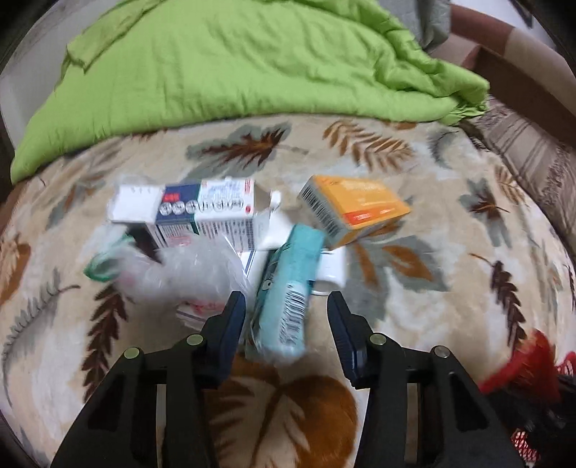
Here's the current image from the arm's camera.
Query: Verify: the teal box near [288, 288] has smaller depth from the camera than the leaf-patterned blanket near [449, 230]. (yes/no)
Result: Yes.
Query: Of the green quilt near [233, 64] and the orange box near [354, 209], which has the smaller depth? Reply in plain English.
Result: In the depth comparison of the green quilt near [233, 64] and the orange box near [354, 209], the closer one is the orange box.
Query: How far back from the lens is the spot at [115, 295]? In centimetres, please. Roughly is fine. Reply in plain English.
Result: The camera depth at the spot at [115, 295] is 14 cm.
